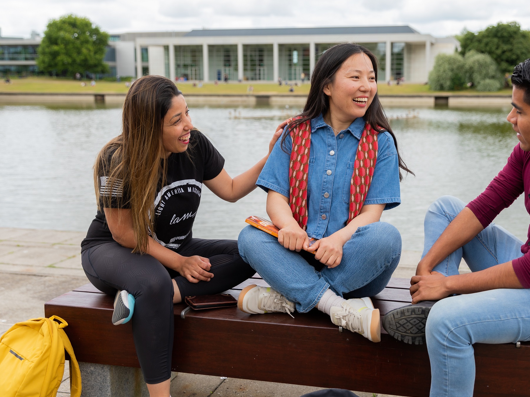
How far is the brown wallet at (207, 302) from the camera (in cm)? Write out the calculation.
Edges: (186, 303), (235, 299)
Physical size ~ 22.0 cm
Apparent size = sqrt((235 - 186)**2 + (303 - 299)**2) = 49 px
Focal length ~ 560 px
Distance from the camera = focal length * physical size / apparent size = 560 * 22.0 / 49 = 251.4 cm
